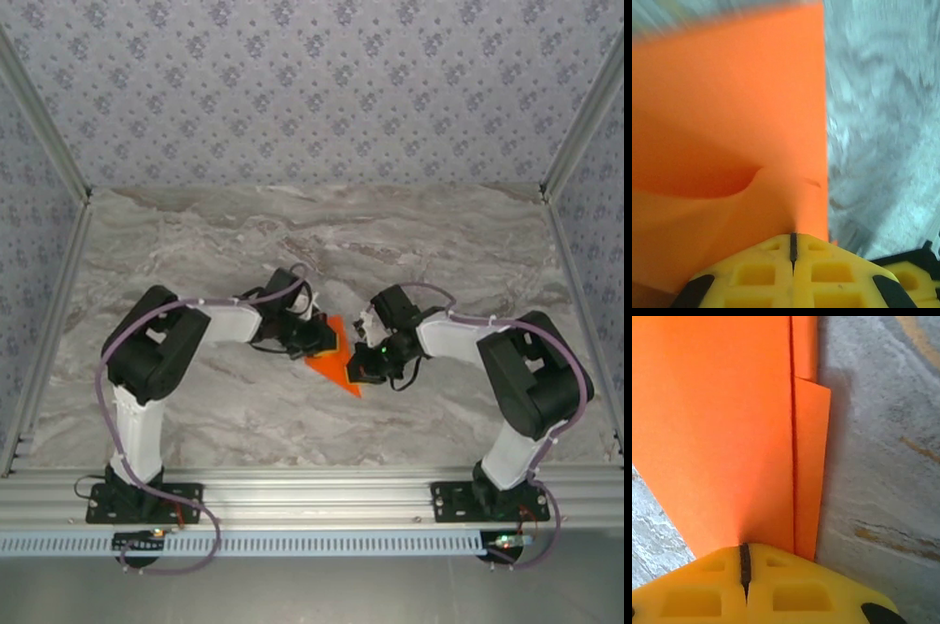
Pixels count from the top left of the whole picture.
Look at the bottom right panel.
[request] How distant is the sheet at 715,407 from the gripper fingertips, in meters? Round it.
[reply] Something like 0.04 meters.
